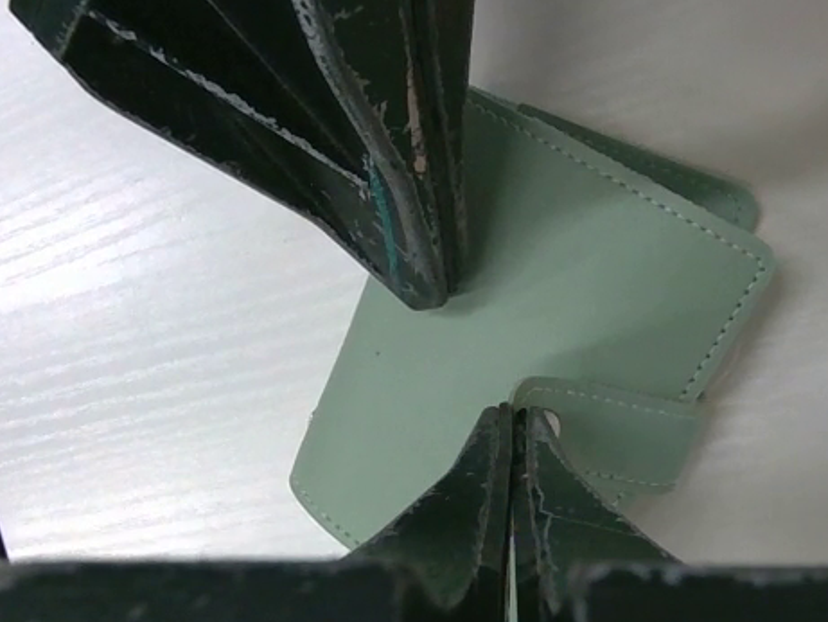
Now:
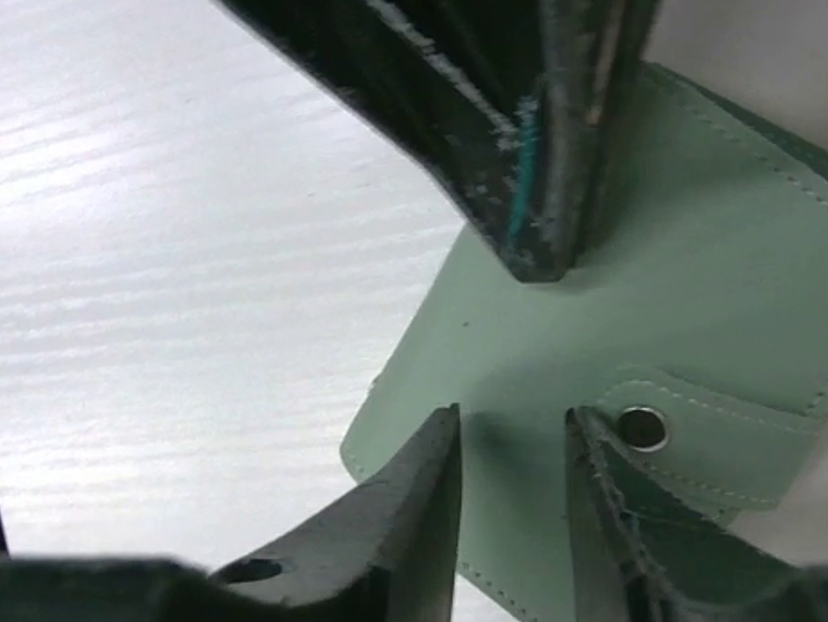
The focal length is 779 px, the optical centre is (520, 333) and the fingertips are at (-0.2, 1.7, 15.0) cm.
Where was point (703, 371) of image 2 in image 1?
[588, 370]
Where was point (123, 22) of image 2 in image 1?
[75, 119]
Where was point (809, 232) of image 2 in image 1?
[660, 238]
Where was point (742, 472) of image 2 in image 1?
[638, 460]
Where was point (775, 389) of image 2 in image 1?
[652, 379]
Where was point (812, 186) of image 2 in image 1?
[655, 195]
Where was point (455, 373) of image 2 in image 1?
[377, 398]
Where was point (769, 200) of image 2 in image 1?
[623, 213]
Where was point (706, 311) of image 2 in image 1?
[580, 318]
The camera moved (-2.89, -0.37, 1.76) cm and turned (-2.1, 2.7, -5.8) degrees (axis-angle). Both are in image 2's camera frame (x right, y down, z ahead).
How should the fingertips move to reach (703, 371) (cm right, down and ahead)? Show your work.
In image 1: (588, 370)
Lens distortion: small
Without the rotation = (588, 370) rotated by (2.1, -2.7, 5.8) degrees = (549, 346)
Shift in x = 549 - 703 = -154 px
Pixels from centre = 549 - 520 = 29 px
Depth = (focal length · move right - pixels from centre · move ahead) / shift = (779 · (-2.89) - 29 · 1.76) / (-154) = (-2251.31 - 51.04) / (-154) = -2302.35 / (-154) = 15.0 cm
Right of the camera = (x - centre x) · depth / focal length = (703 - 520) · 15.0 / 779 = 3.5 cm
Down from the camera = (y - centre y) · depth / focal length = (371 - 333) · 15.0 / 779 = 0.7 cm
From the fingertips = (right, down, depth) - fingertips = (3.5, 0.7, 15.0) - (-0.2, 1.7, 15.0) = (3.7, -1.0, 0.0) cm
If I closed now, would that point be between the fingertips? maybe
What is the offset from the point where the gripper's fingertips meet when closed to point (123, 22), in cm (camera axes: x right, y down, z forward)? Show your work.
In image 1: (75, 119)
Lens distortion: small
Without the rotation = (75, 119) rotated by (2.1, -2.7, 5.8) degrees = (46, 34)
Shift in x = 46 - 123 = -77 px
Pixels from centre = 46 - 520 = -474 px
Depth = (focal length · move right - pixels from centre · move ahead) / shift = (779 · (-2.89) - (-474) · 1.76) / (-77) = (-2251.31 - (-834.24)) / (-77) = -1417.07 / (-77) = 18.4 cm
Right of the camera = (x - centre x) · depth / focal length = (123 - 520) · 18.4 / 779 = -9.4 cm
Down from the camera = (y - centre y) · depth / focal length = (22 - 333) · 18.4 / 779 = -7.3 cm
From the fingertips = (right, down, depth) - fingertips = (-9.4, -7.3, 18.4) - (-0.2, 1.7, 15.0) = (-9.2, -9.0, 3.4) cm
If I closed now, would that point be between the fingertips? no
